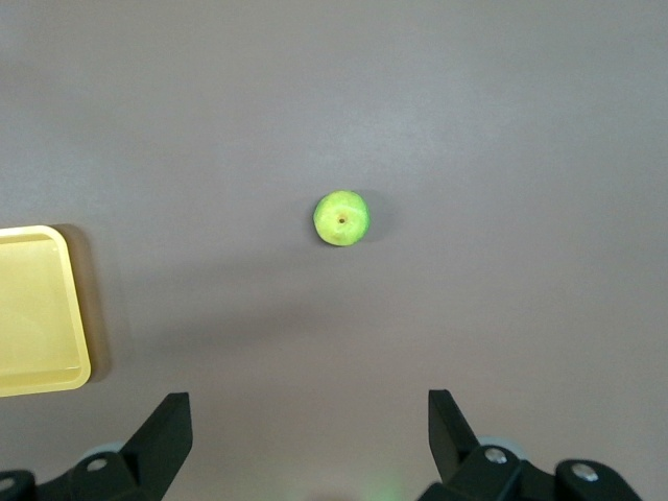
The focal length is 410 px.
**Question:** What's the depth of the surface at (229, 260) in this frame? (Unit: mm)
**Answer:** 639 millimeters.

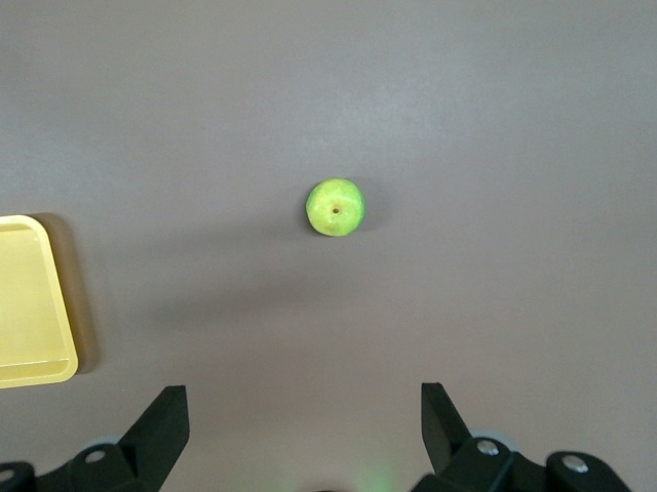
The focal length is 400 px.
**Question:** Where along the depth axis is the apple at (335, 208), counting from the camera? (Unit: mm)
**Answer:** 532 millimeters.

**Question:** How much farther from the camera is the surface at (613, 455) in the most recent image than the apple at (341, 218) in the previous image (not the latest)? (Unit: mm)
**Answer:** 127 millimeters.

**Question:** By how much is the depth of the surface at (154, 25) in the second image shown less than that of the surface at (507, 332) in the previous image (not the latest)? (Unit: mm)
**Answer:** 123 millimeters.

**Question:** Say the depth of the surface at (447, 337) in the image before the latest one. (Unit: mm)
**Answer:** 662 millimeters.

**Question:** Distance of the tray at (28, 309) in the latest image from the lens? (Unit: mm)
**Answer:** 618 millimeters.

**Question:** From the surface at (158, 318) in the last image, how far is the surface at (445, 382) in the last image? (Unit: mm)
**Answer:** 477 millimeters.

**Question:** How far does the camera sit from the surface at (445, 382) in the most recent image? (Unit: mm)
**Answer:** 658 millimeters.

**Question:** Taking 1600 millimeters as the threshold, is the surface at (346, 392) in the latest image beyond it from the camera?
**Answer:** Nope.

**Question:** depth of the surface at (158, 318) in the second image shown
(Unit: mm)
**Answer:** 626 millimeters.

